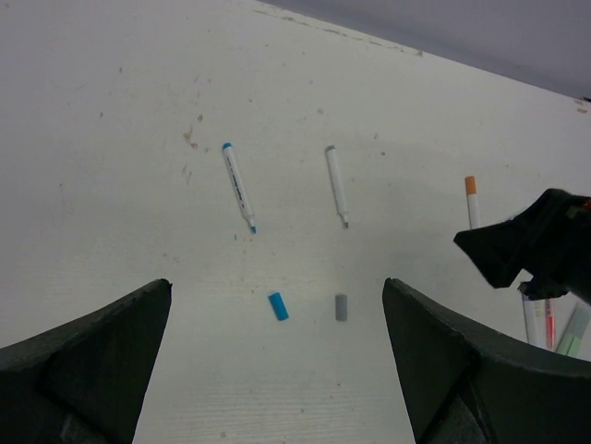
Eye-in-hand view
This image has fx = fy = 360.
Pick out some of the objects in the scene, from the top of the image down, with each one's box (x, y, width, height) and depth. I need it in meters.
- white blue marker: [223, 142, 34, 92], 0.425 m
- white gray marker: [326, 145, 22, 83], 0.475 m
- blue marker cap: [269, 292, 20, 29], 0.401 m
- green marker: [556, 302, 35, 55], 0.533 m

